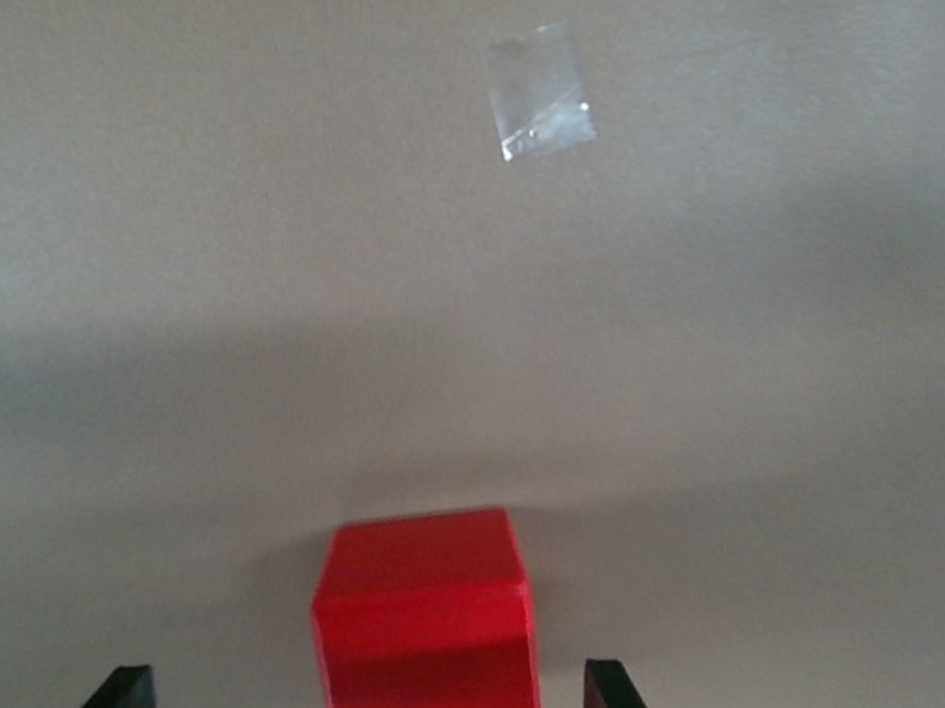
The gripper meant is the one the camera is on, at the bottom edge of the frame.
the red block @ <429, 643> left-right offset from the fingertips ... Right 1.3 cm.
